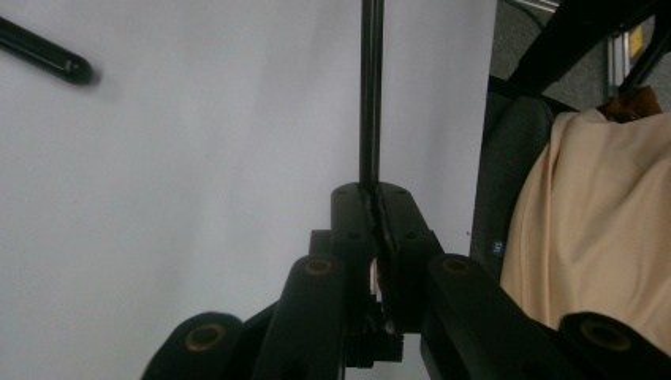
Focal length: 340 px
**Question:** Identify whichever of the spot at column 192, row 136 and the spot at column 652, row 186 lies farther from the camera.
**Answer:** Farther: the spot at column 652, row 186

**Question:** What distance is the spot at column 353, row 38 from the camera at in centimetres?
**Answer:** Depth: 23.7 cm.

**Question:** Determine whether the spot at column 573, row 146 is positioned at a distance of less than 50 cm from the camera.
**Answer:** Yes.

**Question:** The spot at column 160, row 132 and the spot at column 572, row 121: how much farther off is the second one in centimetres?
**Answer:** By about 10.8 cm.

